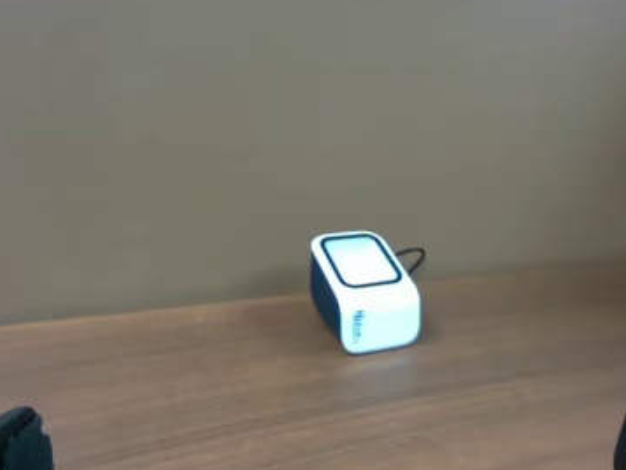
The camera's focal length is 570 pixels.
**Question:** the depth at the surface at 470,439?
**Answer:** Approximately 17.7in.

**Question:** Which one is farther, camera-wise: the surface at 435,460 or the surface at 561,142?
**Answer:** The surface at 561,142.

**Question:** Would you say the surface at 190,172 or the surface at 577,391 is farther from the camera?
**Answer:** The surface at 190,172.

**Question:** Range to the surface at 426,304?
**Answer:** Approximately 26.7in.

